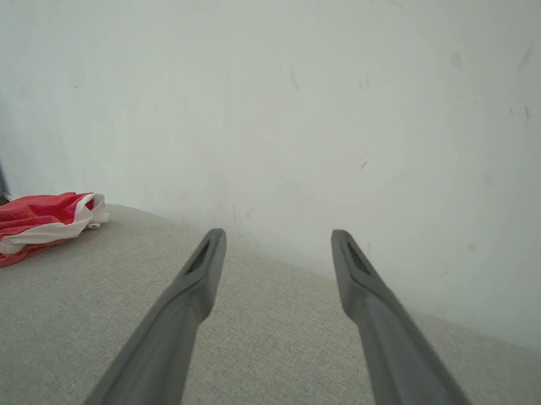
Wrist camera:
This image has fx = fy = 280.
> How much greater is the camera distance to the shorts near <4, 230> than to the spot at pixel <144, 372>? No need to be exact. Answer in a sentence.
The depth of the shorts near <4, 230> minus the depth of the spot at pixel <144, 372> comes out to 0.26 meters.
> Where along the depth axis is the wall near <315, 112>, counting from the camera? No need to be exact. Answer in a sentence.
Looking through the camera, the wall near <315, 112> is about 0.39 meters away.
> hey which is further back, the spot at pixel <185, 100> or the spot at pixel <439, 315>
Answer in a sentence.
In terms of distance to the camera, between the spot at pixel <185, 100> and the spot at pixel <439, 315> the larger belongs to the spot at pixel <185, 100>.
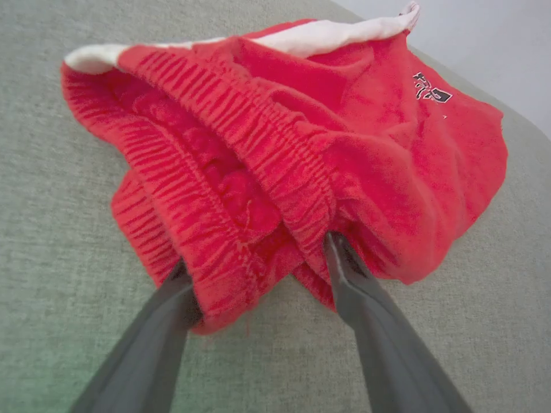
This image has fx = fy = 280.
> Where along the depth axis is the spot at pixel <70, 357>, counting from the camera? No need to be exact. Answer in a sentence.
Looking through the camera, the spot at pixel <70, 357> is about 0.08 meters away.
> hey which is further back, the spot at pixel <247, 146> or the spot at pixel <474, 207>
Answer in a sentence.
In terms of distance to the camera, between the spot at pixel <247, 146> and the spot at pixel <474, 207> the larger belongs to the spot at pixel <474, 207>.
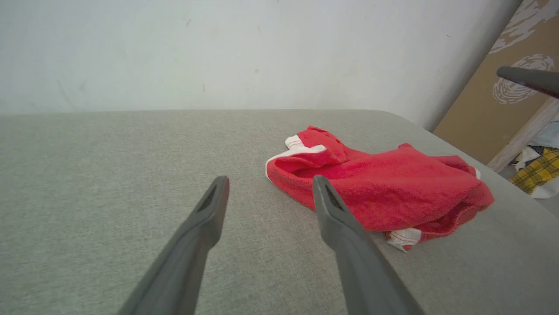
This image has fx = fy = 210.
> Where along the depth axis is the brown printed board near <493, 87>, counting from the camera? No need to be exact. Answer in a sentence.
Looking through the camera, the brown printed board near <493, 87> is about 0.76 meters away.
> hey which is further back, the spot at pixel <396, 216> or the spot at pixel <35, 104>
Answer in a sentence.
In terms of distance to the camera, between the spot at pixel <396, 216> and the spot at pixel <35, 104> the larger belongs to the spot at pixel <35, 104>.
